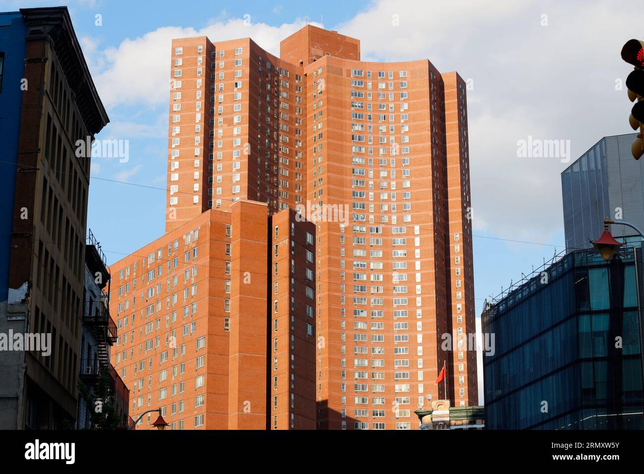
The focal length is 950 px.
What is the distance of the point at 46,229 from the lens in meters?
55.4

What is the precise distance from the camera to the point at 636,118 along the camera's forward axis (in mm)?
12078

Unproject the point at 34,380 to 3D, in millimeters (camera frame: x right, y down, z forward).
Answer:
(-15199, 7554, 50438)

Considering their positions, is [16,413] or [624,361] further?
[624,361]

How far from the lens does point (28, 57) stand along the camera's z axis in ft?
181

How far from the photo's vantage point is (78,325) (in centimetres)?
6375

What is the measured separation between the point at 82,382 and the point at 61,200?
12.8 m

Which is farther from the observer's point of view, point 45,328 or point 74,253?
point 74,253

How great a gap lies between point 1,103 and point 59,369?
52.5ft

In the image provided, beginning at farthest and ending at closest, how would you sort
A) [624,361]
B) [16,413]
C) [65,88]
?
[624,361] → [65,88] → [16,413]

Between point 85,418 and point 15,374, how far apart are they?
58.2 feet

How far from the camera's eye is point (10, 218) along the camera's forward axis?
52312 millimetres

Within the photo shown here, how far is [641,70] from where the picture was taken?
39.0 feet

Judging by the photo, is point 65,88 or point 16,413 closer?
point 16,413

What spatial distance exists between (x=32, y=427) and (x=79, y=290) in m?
14.5

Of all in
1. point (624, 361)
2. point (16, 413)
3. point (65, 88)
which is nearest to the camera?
point (16, 413)

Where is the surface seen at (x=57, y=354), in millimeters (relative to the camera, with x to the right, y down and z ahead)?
(-15717, 6997, 56750)

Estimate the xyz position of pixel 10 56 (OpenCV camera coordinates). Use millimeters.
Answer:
(-18067, -10478, 55375)

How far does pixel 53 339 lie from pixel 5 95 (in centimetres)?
1439

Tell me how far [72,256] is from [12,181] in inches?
420

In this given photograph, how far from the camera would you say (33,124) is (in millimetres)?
53781
